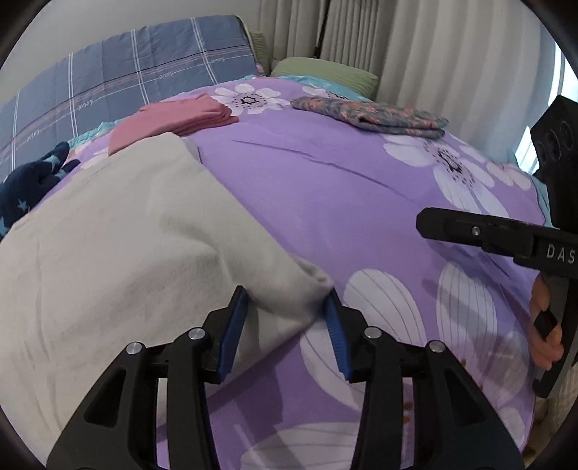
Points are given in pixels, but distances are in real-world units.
distance from the spot at [137, 306] to the spot at [468, 253] is roughly 26.4 centimetres
The spot at [350, 126] lies at roughly 28.6 centimetres from the camera.
The spot at [339, 378] and the spot at [350, 126] are 30.6 centimetres apart.
In this image, the depth of the spot at [243, 159] is roughly 21.3 centimetres.
